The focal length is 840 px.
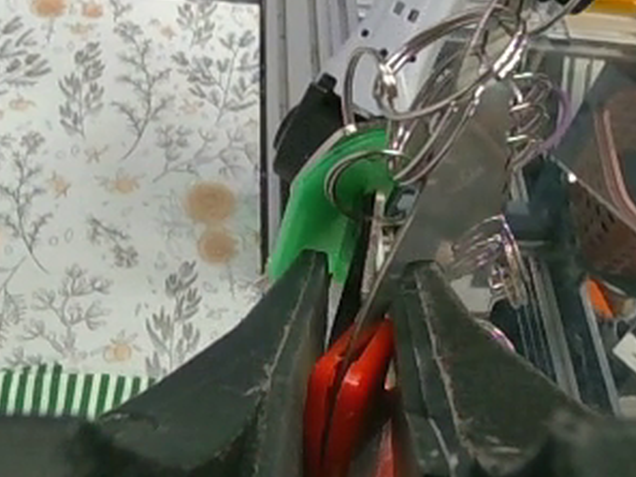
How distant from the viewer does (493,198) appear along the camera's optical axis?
14.3 cm

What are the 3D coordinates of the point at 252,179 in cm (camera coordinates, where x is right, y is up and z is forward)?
(-5.2, 4.8, 67.3)

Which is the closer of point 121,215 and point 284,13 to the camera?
point 121,215

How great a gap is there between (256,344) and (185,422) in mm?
23

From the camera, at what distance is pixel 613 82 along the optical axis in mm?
813

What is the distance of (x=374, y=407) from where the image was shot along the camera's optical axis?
112mm

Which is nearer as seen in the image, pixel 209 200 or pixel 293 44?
pixel 209 200

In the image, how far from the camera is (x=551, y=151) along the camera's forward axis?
743 mm

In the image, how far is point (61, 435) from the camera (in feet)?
0.11

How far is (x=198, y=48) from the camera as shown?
746 millimetres

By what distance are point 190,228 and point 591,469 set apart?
2.020 ft

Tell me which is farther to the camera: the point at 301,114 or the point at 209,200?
the point at 209,200

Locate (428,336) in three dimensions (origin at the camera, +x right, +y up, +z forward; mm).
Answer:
(13, -11, 100)

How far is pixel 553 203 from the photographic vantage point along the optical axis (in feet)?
2.33

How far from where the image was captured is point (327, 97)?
1.707 feet

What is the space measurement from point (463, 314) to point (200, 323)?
0.50 metres

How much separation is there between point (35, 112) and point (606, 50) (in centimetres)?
56.0

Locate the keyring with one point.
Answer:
(351, 469)
